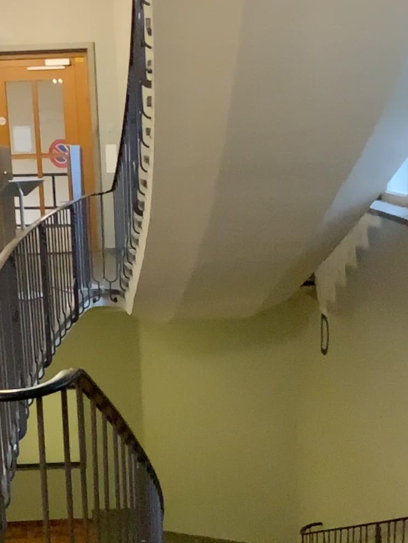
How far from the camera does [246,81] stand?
4.26 metres

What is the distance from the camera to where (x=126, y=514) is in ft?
10.1

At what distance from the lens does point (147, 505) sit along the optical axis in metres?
3.24

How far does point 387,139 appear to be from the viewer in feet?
16.6

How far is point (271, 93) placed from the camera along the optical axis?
4.39m

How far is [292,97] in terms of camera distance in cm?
443

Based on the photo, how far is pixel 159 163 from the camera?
193 inches
